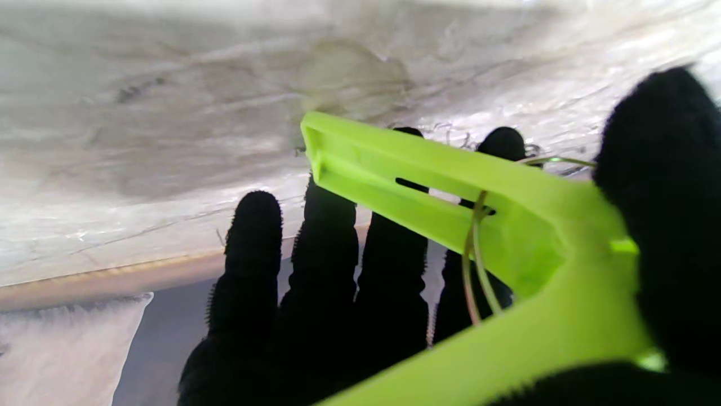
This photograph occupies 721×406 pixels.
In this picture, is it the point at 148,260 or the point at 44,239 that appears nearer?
the point at 44,239

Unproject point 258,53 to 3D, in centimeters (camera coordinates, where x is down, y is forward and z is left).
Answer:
(-3.3, 6.7, 2.2)

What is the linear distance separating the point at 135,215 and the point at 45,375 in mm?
315

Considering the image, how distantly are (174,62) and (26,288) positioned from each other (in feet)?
1.45

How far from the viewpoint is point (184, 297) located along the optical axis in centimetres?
40.0

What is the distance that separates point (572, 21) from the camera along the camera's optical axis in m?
0.08

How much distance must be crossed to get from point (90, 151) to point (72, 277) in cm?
36.8

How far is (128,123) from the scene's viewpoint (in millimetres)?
83

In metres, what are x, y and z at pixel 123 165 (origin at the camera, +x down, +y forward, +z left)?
(-0.013, 0.108, 0.083)

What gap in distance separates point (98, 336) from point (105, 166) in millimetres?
371

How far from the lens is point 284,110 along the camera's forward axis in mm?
94

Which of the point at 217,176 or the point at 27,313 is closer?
the point at 217,176

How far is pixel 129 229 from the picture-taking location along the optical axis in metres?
0.20

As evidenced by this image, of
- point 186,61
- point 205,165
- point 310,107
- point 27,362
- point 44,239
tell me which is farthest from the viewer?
point 27,362

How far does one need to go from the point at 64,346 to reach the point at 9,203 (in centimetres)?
33.7

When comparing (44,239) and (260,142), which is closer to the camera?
(260,142)

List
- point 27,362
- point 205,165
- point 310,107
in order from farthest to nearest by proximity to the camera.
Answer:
point 27,362, point 205,165, point 310,107

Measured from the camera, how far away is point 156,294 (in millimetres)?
394

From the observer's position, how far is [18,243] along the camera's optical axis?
0.18 m

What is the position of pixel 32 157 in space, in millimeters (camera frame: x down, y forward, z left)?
(-13, 89, 97)

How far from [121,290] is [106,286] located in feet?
0.06

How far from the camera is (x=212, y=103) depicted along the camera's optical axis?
0.08 metres

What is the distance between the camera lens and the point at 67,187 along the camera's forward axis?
116mm
